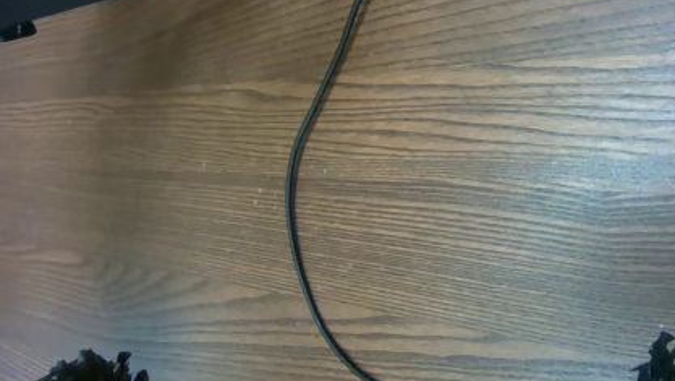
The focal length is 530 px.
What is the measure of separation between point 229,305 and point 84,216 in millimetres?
216

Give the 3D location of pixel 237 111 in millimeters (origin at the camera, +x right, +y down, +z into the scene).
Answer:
(-79, -64, 430)

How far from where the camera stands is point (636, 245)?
26.5 centimetres

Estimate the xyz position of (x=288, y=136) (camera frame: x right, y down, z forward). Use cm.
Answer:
(-3.5, -4.0, 40.0)

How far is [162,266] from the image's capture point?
19.37 inches

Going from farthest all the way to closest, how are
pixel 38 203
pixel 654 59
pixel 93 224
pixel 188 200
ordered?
pixel 38 203 > pixel 93 224 > pixel 188 200 > pixel 654 59

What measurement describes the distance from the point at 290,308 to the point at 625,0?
30.2cm

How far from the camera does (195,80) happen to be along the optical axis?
456mm

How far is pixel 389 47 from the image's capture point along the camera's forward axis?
0.35 meters

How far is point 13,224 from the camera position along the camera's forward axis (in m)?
0.65

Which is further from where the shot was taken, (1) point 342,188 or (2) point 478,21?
(1) point 342,188

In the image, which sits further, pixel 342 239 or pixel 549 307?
pixel 342 239

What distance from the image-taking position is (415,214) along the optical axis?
34.1cm

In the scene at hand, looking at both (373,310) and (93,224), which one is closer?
(373,310)

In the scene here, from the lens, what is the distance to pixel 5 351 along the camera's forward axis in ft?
2.20

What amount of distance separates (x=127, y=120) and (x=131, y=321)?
0.629 feet

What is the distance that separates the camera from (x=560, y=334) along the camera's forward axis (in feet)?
0.95

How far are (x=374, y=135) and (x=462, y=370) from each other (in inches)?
6.42

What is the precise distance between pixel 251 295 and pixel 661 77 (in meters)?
0.33

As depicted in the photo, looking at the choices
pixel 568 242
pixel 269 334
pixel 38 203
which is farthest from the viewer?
pixel 38 203

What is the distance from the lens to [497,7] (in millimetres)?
304

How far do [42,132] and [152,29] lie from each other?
0.685ft

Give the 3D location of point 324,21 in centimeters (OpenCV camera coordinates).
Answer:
(-0.8, -12.0, 37.6)
